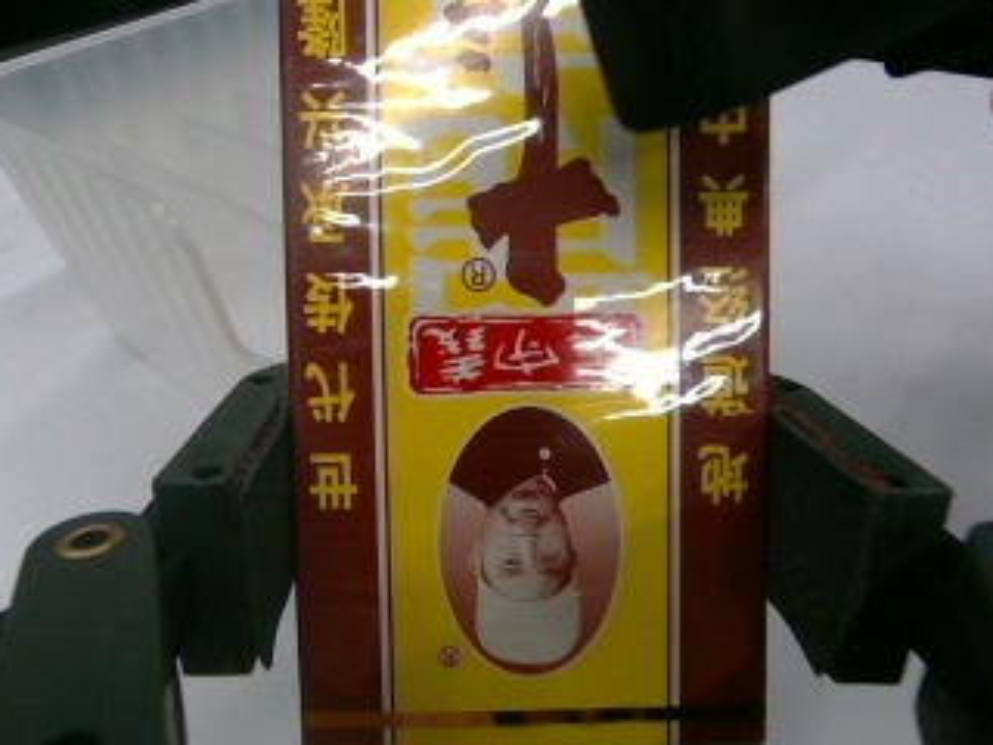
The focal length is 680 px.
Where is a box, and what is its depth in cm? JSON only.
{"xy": [529, 268], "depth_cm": 7.5}
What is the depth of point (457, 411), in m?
0.07
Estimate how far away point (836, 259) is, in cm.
27.3
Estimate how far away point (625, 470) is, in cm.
7.6
